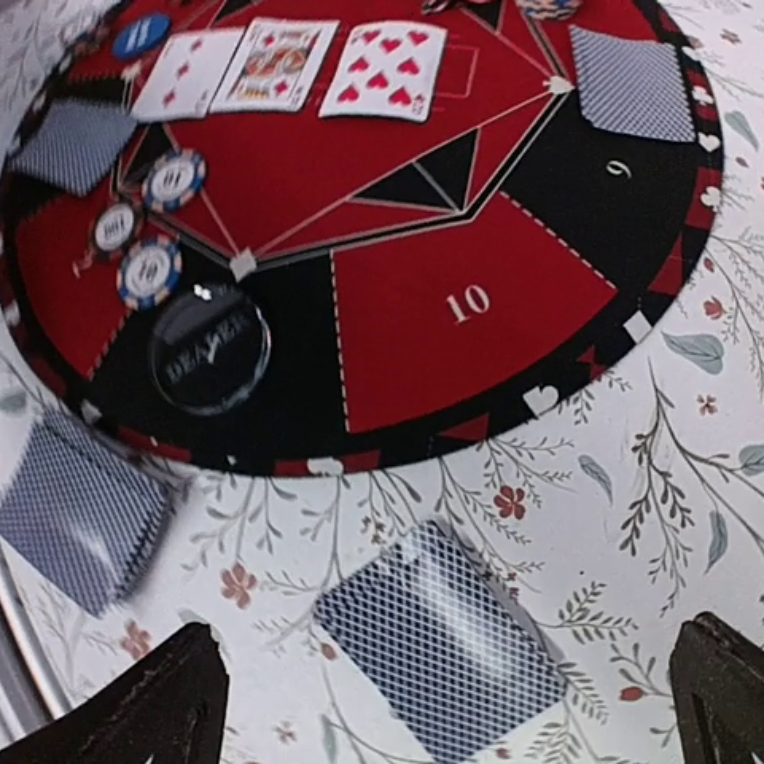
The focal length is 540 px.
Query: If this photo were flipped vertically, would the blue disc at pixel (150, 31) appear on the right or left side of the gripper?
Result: left
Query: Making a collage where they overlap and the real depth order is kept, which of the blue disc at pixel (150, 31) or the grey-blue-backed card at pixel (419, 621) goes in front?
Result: the grey-blue-backed card
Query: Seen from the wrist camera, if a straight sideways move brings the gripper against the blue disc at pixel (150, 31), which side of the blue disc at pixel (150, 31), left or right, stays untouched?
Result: left
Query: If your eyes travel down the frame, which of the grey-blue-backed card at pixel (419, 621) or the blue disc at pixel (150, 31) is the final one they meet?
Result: the grey-blue-backed card
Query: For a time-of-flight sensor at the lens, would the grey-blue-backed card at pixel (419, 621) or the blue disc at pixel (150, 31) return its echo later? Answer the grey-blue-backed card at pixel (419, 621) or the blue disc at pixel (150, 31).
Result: the blue disc
